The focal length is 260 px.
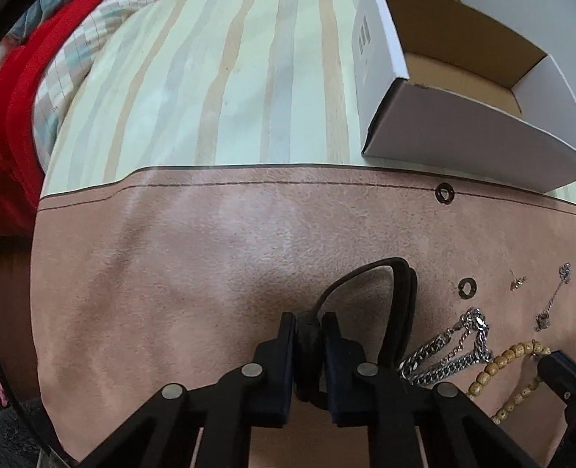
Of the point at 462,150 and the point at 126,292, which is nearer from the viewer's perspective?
the point at 462,150

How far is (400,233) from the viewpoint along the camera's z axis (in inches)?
5.24

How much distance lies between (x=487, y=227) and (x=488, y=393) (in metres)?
0.115

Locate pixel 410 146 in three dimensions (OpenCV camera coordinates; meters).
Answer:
(0.062, -0.046, 0.117)

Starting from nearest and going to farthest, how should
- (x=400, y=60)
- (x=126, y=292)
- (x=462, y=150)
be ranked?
(x=400, y=60), (x=462, y=150), (x=126, y=292)

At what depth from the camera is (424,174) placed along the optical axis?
0.138m

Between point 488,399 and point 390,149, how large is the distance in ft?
0.582

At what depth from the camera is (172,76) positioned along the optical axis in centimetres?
15.9

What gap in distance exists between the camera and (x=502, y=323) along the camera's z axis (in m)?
0.119

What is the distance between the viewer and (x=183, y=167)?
0.143 m

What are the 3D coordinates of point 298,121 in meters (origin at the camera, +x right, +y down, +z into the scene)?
(0.005, -0.068, 0.147)

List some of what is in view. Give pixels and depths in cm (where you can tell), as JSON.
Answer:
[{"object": "black band bracelet", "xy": [394, 299]}, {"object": "striped cloth", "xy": [228, 83], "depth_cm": 15.4}, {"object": "pink suede mat", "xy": [178, 282], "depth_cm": 13.2}]

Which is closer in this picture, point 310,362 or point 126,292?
point 310,362

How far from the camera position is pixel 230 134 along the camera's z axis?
146 millimetres

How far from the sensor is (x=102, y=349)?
12.5 cm

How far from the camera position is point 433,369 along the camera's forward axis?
0.385 ft

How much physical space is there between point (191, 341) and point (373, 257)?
109 millimetres

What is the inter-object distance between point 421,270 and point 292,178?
0.088 metres
